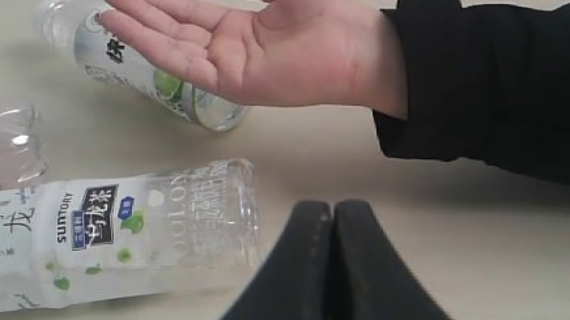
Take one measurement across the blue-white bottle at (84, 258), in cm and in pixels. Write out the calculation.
Real span ≈ 6.0 cm
Edge pixels: (74, 180), (90, 301)
Apparent span = √((90 − 74)² + (301 − 180)²) = 122 px
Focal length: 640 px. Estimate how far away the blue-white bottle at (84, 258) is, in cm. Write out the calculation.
Depth = focal length × real span / apparent span = 640 × 6.0 / 122 = 31.5 cm
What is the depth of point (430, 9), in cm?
32.6
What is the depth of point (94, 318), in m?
0.340
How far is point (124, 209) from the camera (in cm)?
32.0
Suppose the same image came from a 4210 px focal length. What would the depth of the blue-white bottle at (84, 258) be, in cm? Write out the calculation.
Depth = focal length × real span / apparent span = 4210 × 6.0 / 122 = 207.0 cm
